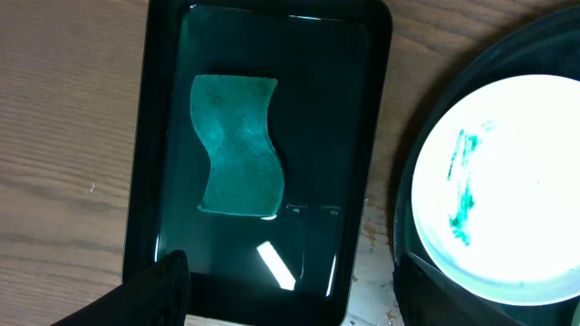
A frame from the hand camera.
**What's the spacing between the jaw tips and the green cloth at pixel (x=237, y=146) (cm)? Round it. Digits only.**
16

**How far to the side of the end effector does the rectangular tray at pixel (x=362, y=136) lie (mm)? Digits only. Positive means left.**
-63

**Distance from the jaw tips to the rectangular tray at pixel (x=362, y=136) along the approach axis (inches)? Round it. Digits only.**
7

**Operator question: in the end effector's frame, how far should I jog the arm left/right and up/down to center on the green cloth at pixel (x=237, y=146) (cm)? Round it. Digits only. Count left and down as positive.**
4, 2

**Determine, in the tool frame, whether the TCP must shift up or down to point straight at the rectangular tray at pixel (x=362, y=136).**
down

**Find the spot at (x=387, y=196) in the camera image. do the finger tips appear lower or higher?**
lower

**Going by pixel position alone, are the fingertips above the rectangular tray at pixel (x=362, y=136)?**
no

